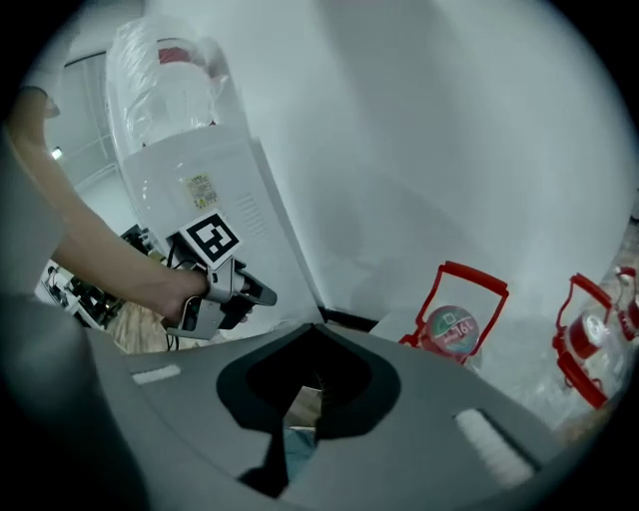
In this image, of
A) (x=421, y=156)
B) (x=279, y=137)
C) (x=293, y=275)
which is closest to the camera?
(x=421, y=156)

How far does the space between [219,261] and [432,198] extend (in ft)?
1.138

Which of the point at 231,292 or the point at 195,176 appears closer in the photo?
the point at 231,292

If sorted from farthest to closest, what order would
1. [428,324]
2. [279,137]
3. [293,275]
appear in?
1. [293,275]
2. [279,137]
3. [428,324]

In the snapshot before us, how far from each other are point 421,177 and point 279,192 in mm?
331

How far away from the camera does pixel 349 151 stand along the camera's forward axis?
0.807ft

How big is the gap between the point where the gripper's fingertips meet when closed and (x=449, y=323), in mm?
148

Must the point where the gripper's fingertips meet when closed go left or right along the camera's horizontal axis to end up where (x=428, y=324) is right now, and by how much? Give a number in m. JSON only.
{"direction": "right", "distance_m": 0.130}

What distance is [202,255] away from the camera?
0.150 metres

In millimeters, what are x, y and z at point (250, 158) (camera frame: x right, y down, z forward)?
(-164, -220, 299)

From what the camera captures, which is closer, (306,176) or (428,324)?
(428,324)

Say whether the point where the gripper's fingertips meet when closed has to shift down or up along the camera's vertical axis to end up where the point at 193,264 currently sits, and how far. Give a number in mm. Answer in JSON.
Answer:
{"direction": "up", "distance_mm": 36}

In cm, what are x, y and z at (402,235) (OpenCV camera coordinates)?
(17.4, -3.7, 29.5)

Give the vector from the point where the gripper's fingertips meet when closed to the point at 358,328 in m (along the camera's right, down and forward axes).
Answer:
(0.179, 0.289, 0.516)

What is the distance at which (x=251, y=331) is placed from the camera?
1.200 ft

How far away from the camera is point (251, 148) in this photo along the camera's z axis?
29.7 cm

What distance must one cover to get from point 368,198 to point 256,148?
11.68 inches

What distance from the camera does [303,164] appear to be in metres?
0.304

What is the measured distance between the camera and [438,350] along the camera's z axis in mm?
113

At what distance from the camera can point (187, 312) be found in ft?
0.475

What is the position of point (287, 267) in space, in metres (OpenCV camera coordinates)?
(-0.101, 0.047, 0.448)

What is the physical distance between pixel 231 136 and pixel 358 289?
53.9 centimetres

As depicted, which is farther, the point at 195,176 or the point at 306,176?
the point at 306,176

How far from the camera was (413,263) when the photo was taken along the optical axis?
1.049ft

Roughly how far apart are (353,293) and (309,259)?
19.0cm

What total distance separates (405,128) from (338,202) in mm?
191

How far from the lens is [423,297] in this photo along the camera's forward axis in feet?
1.181
